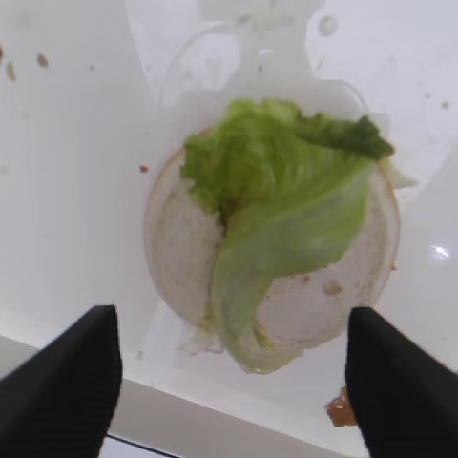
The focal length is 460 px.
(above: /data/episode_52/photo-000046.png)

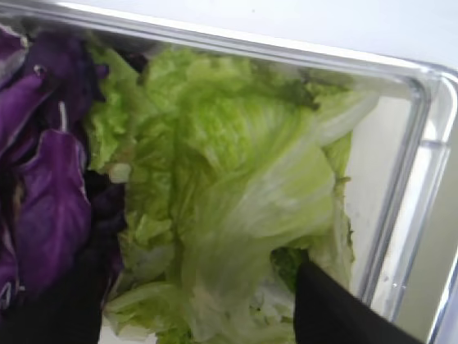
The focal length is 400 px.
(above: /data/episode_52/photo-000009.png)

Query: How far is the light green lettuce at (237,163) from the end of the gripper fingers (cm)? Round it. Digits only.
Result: 4
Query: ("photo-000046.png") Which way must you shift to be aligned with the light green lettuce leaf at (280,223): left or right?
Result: right
